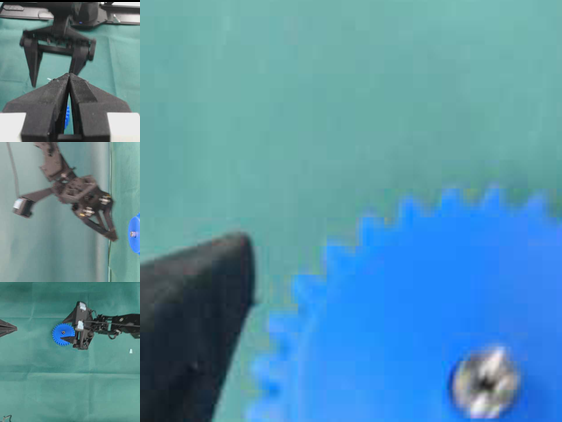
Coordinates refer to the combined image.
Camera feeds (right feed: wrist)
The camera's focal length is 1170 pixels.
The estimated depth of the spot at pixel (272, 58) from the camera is 0.250 m.
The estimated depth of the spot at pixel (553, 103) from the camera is 0.239 m.
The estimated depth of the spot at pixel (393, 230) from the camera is 0.219 m.
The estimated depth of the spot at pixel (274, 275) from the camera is 0.232 m.
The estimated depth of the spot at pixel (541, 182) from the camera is 0.233 m.
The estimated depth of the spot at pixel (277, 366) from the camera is 0.213 m.
